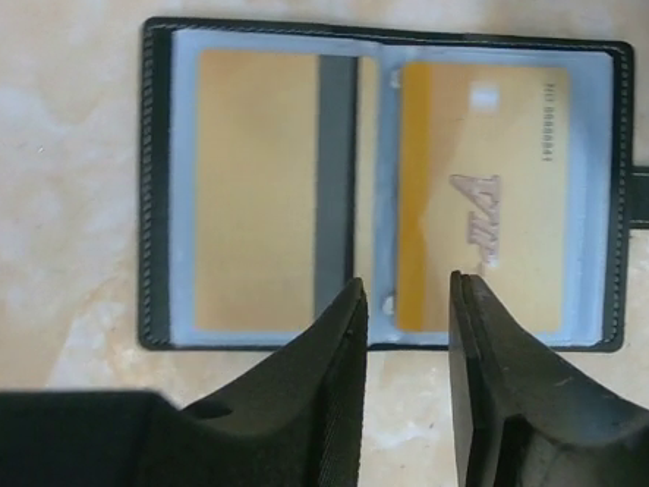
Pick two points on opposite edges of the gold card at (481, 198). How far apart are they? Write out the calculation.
Actual span ~ 5.6 cm
Opposite edges: (398, 196), (565, 200)
Span in the image = sqrt((565 - 398)**2 + (200 - 196)**2) = 167 px
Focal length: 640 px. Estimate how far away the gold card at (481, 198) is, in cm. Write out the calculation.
Depth = focal length * actual span / span in the image = 640 * 5.6 / 167 = 21.5 cm
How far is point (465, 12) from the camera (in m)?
0.207
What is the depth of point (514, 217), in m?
0.211
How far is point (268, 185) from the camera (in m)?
0.204
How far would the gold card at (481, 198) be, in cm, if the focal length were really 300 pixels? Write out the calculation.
Depth = focal length * actual span / span in the image = 300 * 5.6 / 167 = 10.1 cm
